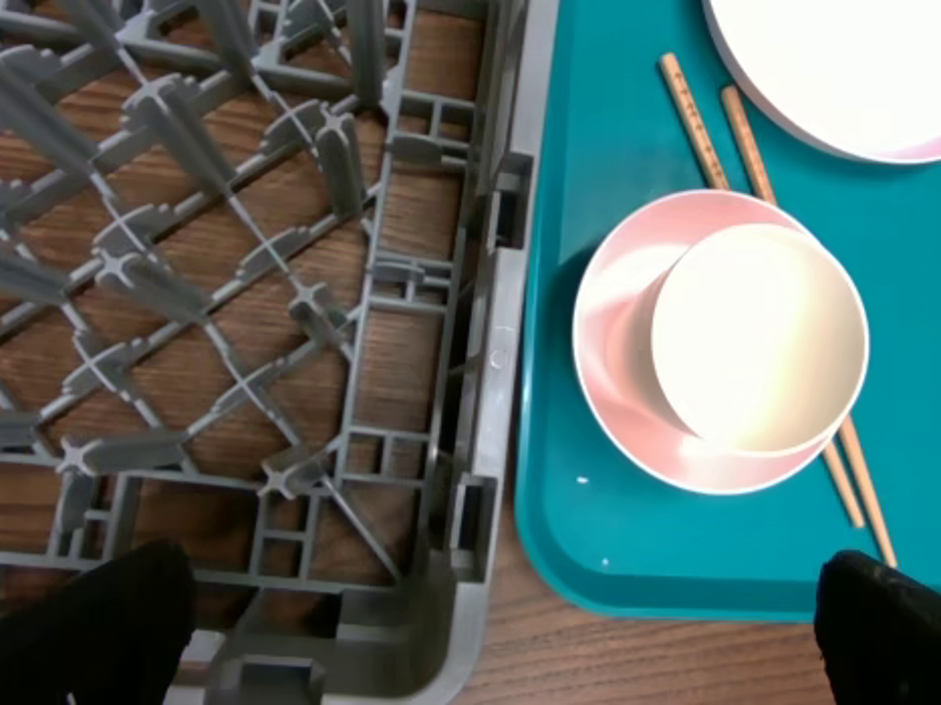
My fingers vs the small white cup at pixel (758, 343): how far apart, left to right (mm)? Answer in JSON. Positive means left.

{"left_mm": -86}

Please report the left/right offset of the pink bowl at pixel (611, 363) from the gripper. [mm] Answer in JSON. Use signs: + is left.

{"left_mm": -40}

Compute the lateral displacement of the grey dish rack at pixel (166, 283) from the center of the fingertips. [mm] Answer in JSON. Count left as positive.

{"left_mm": 107}

